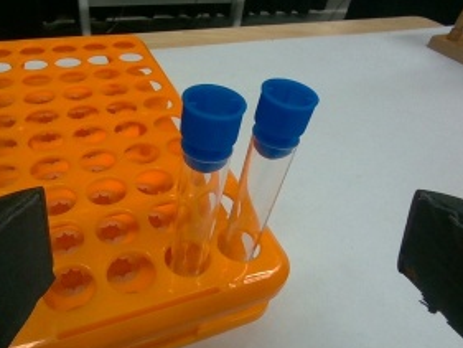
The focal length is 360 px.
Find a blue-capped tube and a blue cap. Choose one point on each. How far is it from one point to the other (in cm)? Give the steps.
Blue-capped tube: at (289, 101), depth ≈ 10.3 cm
Blue cap: at (213, 106), depth ≈ 9.3 cm
Offset across the image ≈ 2.3 cm
Depth offset = 10.3 - 9.3 = 1.0 cm
Distance = sqrt(offset across the image^2 + depth offset^2) = sqrt(2.3^2 + 1.0^2) = 2.5 cm
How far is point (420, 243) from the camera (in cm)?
7.8
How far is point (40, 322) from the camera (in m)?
0.12
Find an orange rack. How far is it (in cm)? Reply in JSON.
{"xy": [73, 103], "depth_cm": 21.4}
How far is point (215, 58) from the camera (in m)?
0.39
